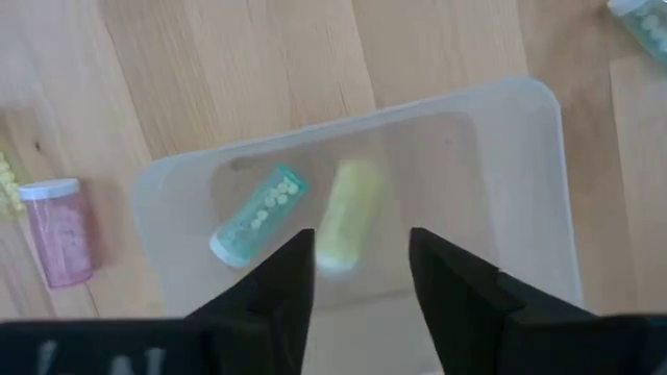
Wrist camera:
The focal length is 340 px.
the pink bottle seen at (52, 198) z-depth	194 millimeters
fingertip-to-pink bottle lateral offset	Left 174 millimeters
